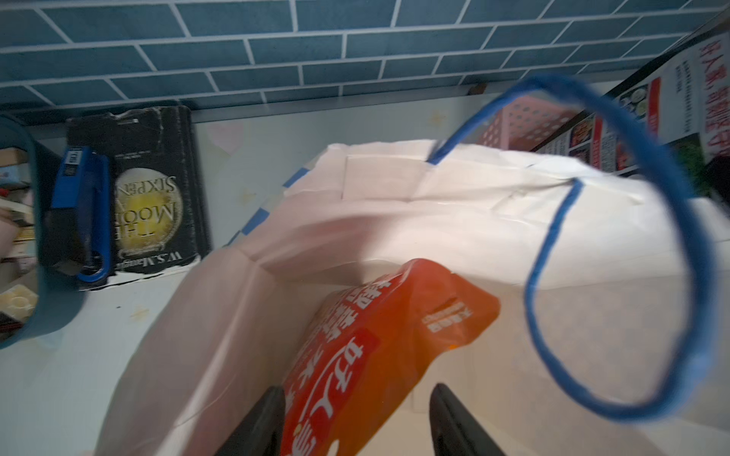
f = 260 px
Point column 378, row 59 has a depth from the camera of thirty-six centimetres.
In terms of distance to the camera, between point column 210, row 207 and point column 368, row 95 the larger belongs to point column 368, row 95.
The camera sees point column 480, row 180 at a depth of twelve centimetres.
